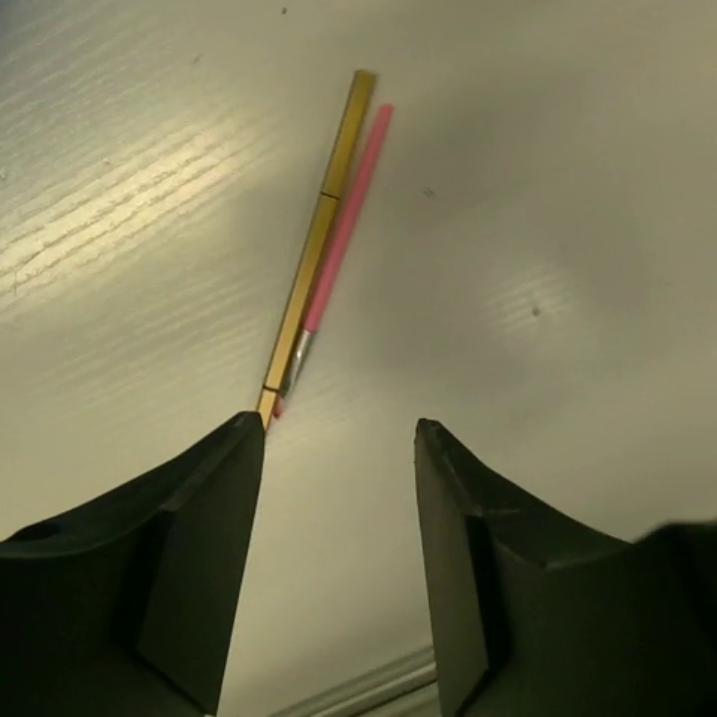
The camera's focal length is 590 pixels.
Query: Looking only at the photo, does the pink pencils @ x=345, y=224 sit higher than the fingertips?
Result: yes
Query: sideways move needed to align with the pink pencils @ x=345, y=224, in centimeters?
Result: right by 0.1
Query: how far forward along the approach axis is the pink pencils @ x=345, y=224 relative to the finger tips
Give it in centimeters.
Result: 8.4
